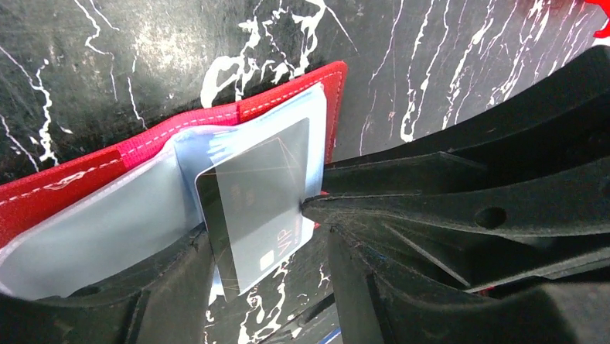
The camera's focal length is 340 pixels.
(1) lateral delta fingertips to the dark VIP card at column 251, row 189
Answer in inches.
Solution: From here, 0.3 inches left.
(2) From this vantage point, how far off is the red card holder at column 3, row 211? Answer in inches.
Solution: Close to 3.7 inches.
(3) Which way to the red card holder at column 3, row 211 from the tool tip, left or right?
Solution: It's left for the red card holder at column 3, row 211.
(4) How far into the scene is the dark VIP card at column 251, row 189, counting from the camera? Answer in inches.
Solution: About 5.3 inches from the camera.
